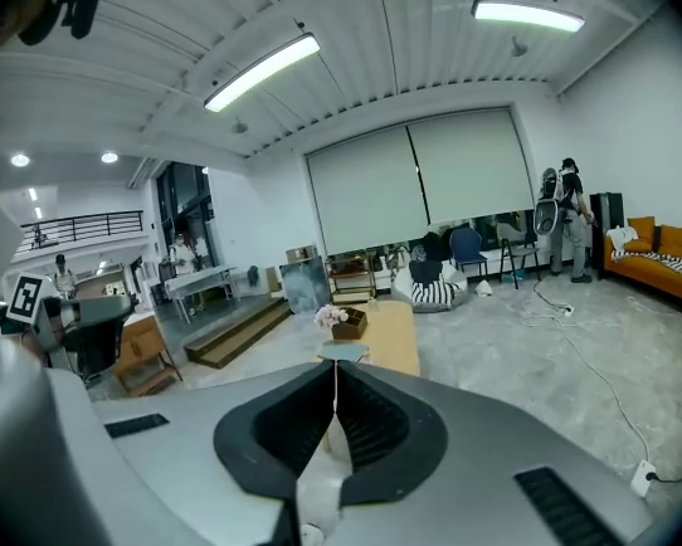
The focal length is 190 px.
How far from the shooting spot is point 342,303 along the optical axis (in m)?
2.944

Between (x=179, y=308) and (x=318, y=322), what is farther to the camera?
(x=179, y=308)

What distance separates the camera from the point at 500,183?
220.8 cm

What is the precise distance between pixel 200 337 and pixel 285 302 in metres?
1.502

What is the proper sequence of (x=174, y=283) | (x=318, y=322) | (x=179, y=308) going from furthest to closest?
(x=179, y=308), (x=174, y=283), (x=318, y=322)

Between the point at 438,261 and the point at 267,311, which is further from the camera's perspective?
the point at 267,311

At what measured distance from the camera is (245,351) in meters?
2.024

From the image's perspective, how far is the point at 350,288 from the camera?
312.7 cm

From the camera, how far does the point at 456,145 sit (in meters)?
2.287

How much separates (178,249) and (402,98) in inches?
180.28

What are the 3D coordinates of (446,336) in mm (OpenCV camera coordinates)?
(939, 572, 1534)

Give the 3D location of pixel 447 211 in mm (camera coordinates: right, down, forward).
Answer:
(1627, -924, 2599)

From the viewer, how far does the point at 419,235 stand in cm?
282.6

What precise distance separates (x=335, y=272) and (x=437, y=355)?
7.143 feet

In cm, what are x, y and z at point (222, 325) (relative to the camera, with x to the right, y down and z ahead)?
(-172.6, 77.2, 243.8)

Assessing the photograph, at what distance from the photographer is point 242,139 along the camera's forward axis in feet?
7.951

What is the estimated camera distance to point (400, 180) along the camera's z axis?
269.6 centimetres

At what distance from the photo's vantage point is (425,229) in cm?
277.3

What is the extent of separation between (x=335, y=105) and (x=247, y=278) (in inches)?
133.96

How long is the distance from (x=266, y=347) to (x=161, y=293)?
6.631 m

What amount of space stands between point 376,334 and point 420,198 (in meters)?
2.446

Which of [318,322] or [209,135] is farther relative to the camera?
[209,135]

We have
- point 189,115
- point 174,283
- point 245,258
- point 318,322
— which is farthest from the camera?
point 245,258
